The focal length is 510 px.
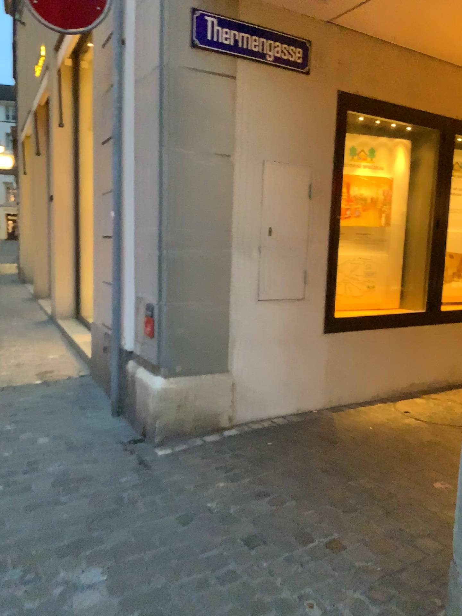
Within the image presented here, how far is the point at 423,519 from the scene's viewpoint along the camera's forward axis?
2.23m

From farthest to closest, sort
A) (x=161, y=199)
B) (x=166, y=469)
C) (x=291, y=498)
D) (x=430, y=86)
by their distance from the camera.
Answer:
(x=430, y=86) > (x=161, y=199) > (x=166, y=469) > (x=291, y=498)

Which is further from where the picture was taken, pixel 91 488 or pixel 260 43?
pixel 260 43

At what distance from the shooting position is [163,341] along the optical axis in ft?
9.97

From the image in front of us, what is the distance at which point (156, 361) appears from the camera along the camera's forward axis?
3082 mm

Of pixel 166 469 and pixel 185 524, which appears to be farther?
pixel 166 469

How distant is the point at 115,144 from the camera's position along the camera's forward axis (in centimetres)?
345

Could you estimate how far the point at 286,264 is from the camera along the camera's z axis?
343 cm

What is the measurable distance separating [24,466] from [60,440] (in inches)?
14.3

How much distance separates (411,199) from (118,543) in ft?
11.3

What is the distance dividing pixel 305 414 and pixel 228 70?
91.7 inches

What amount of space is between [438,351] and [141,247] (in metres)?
2.75

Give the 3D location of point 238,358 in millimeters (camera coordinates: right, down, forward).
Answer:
(54, 375, 3348)

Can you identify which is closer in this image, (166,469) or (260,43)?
(166,469)

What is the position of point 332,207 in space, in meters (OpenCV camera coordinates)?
(0.71, -0.65, 3.55)

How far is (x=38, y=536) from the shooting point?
2115 mm

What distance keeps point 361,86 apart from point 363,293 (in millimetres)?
1628

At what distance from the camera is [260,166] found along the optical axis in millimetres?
3240

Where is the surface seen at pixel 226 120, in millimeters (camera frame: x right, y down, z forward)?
(-23, -1092, 3086)

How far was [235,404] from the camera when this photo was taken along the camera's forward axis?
3.38 metres

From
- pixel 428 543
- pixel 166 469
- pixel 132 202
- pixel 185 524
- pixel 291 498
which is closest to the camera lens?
pixel 428 543

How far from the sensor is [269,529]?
7.07 ft

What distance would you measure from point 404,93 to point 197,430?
2870 mm
